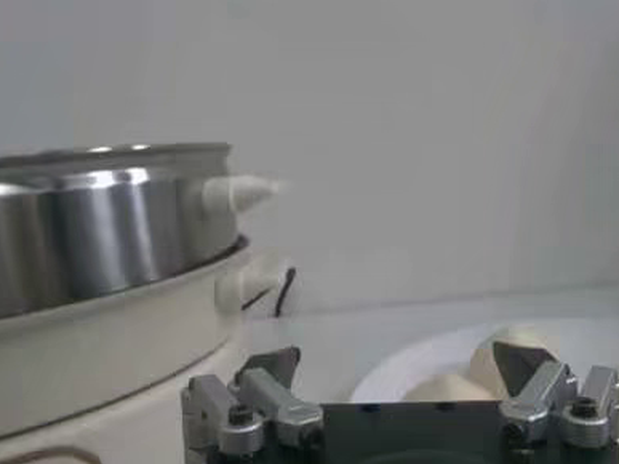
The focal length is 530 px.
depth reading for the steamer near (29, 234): 11.0 in
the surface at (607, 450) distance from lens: 5.2 in
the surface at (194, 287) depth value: 13.0 in
